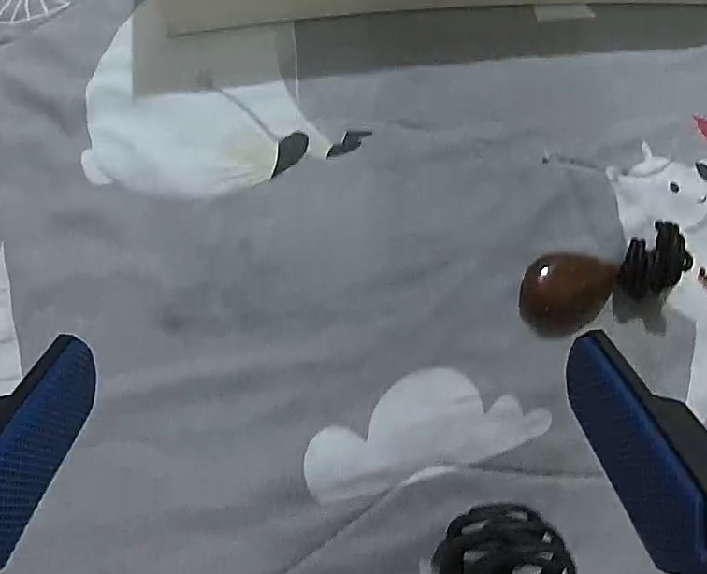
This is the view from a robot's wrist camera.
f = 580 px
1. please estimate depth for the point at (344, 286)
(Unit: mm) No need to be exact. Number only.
193
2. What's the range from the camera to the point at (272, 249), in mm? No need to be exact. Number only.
194
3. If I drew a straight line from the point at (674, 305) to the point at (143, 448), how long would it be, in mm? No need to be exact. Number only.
196
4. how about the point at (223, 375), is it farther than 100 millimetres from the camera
yes
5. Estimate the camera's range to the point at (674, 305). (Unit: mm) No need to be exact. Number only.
200
